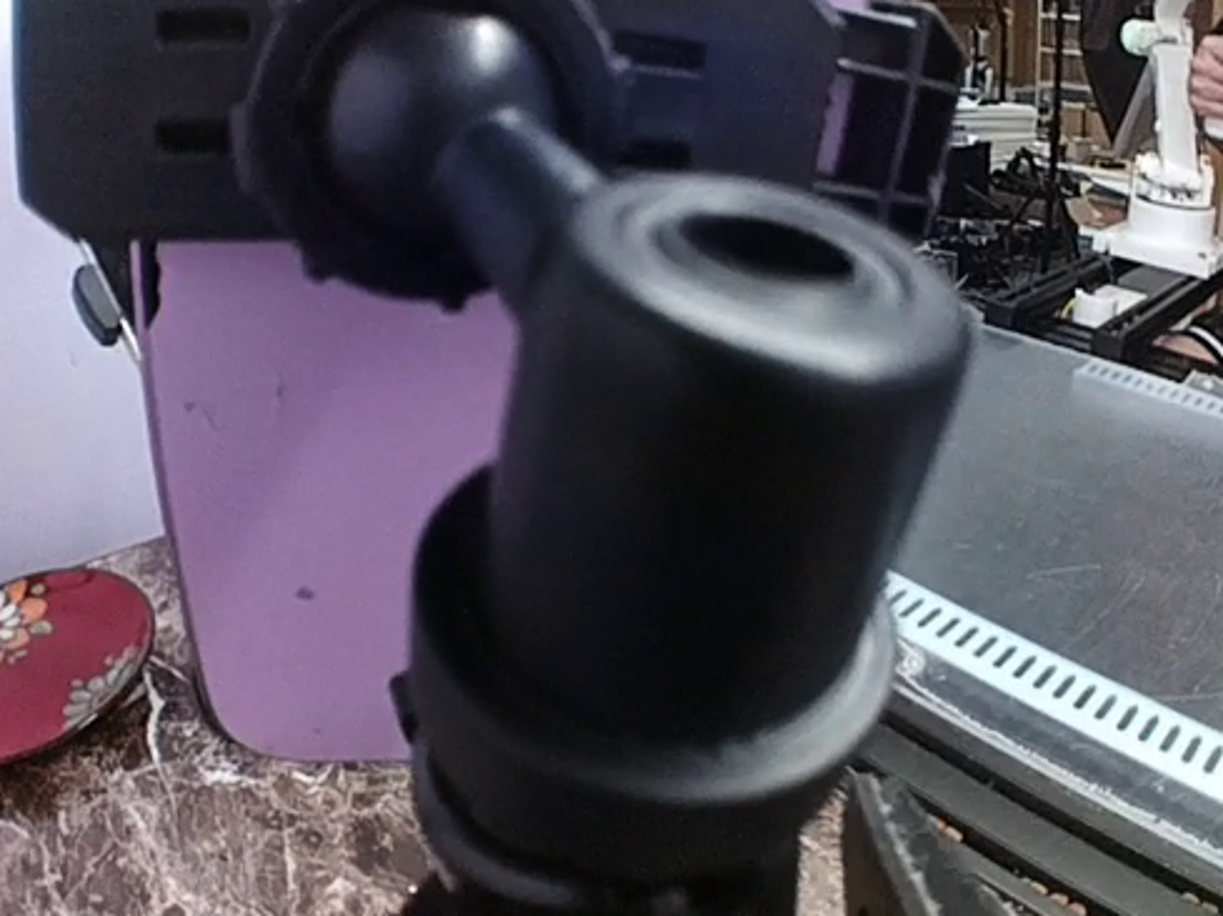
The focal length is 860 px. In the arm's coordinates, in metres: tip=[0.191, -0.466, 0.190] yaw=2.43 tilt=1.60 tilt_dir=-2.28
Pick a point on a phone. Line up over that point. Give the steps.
Phone: at (323, 411)
Spot straight below the gripper: below the picture
Error right in the picture ≈ -0.034 m
Error up in the picture ≈ 0.005 m
Picture right, in the arm's axes = (cos(yaw), sin(yaw)) = (cos(2.43), sin(2.43)) = (-0.757, 0.653)
Picture up, in the arm's axes = (-sin(yaw), cos(yaw)) = (-0.653, -0.757)
Move = error right × picture right + error up × picture up = -0.034 × (-0.757, 0.653) + 0.005 × (-0.653, -0.757) = (0.022, -0.026) m
New position = tip + move = (0.191, -0.466) + (0.022, -0.026) = (0.213, -0.492) m
Distance to move = √(0.022² + (-0.026)²) = 0.034 m
Lined up before the move (within 0.02 m)? 0.034 ≥ 0.02, so no
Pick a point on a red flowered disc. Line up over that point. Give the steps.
Red flowered disc: at (11, 674)
Spot straight below the gripper: below the picture
Error right in the picture ≈ -0.354 m
Error up in the picture ≈ 0.176 m
Picture right, in the arm's axes = (cos(yaw), sin(yaw)) = (cos(2.43), sin(2.43)) = (-0.757, 0.653)
Picture up, in the arm's axes = (-sin(yaw), cos(yaw)) = (-0.653, -0.757)
Move = error right × picture right + error up × picture up = -0.354 × (-0.757, 0.653) + 0.176 × (-0.653, -0.757) = (0.153, -0.364) m
New position = tip + move = (0.191, -0.466) + (0.153, -0.364) = (0.344, -0.830) m
Distance to move = √(0.153² + (-0.364)²) = 0.395 m
Lined up before the move (within 0.02 m)? 0.395 ≥ 0.02, so no
